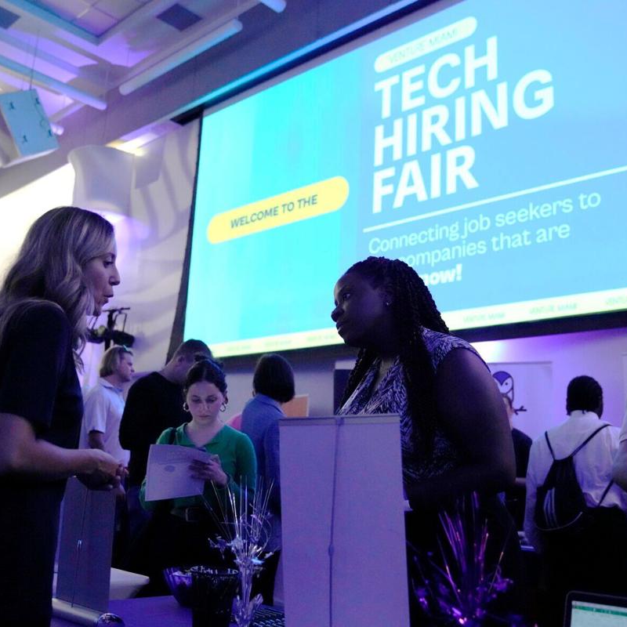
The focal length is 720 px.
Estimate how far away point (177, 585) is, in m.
1.274
